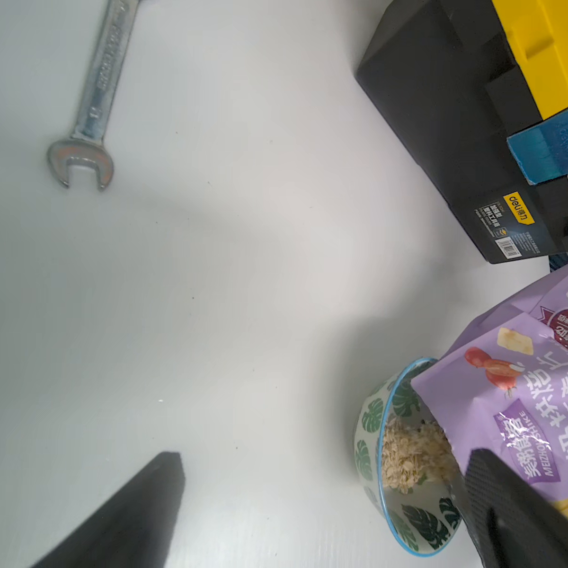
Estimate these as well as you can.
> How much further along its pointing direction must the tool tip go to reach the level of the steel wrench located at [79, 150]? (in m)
0.108
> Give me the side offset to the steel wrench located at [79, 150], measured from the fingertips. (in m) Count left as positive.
+0.122
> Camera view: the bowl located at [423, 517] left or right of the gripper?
right
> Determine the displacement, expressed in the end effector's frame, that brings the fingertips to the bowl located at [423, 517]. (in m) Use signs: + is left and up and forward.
(-0.075, -0.166, +0.075)
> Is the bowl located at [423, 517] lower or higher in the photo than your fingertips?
lower
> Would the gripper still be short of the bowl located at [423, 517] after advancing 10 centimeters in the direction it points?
no
